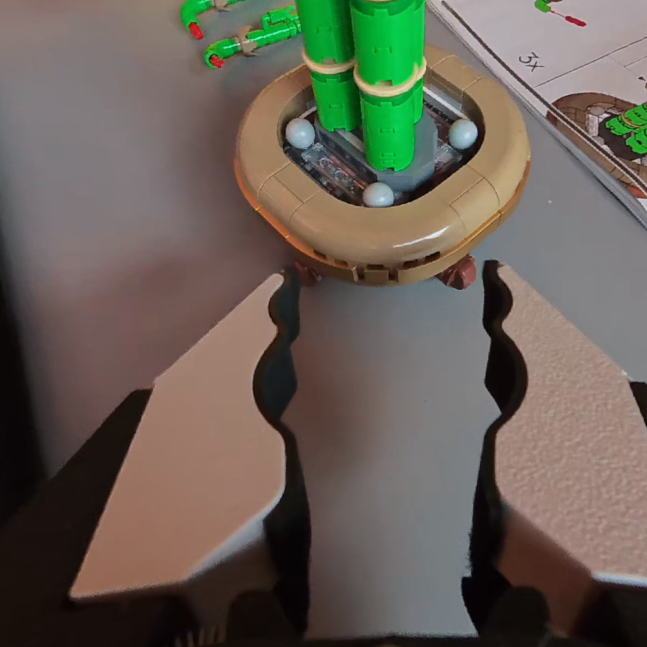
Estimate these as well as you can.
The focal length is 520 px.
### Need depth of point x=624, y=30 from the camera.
25.2 cm

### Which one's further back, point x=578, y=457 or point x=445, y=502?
point x=445, y=502

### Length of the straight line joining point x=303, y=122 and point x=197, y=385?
11.4 cm

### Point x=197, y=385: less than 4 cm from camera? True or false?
false

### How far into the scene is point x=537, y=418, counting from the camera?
8.1 cm

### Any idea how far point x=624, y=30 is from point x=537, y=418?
27.2 cm

